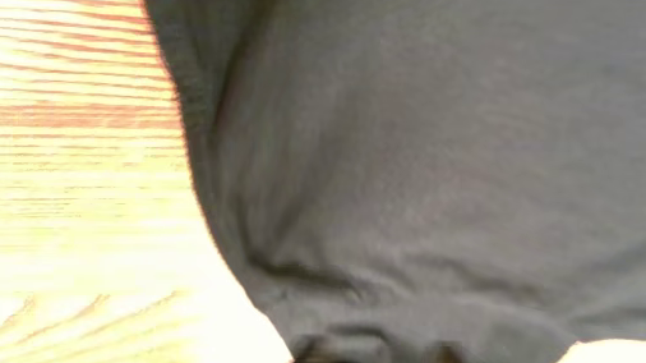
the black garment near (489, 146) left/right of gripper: right
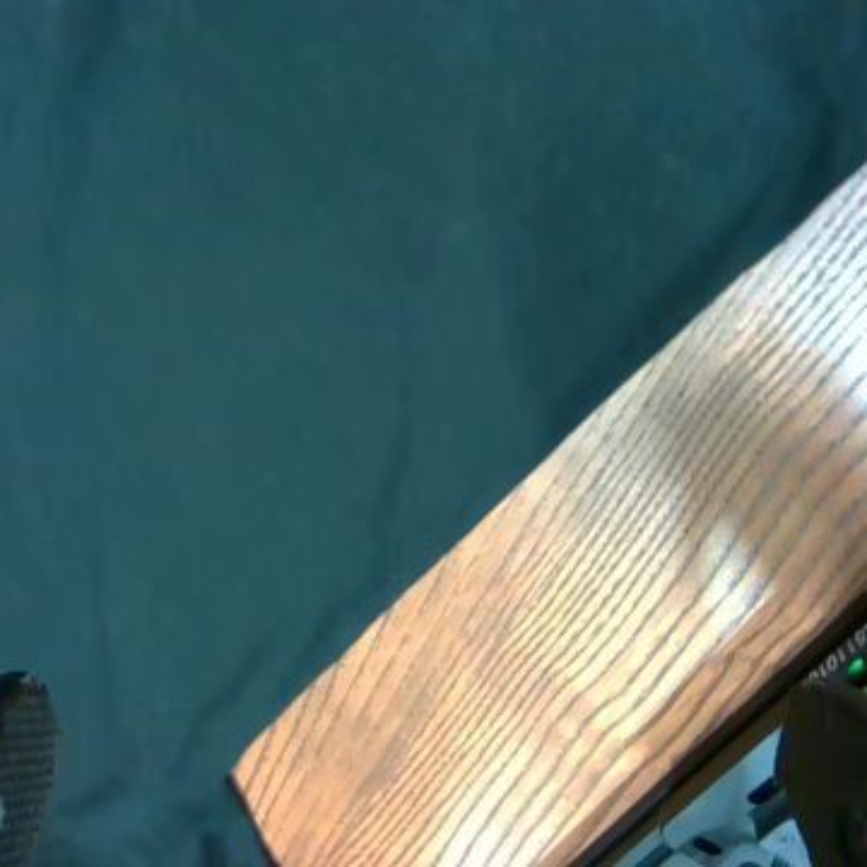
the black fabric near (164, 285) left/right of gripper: left
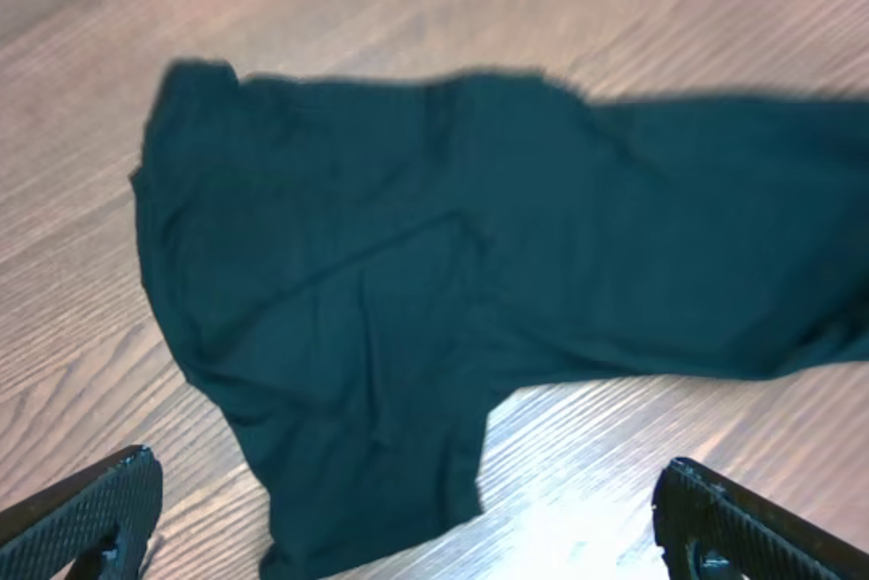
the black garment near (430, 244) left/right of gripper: right
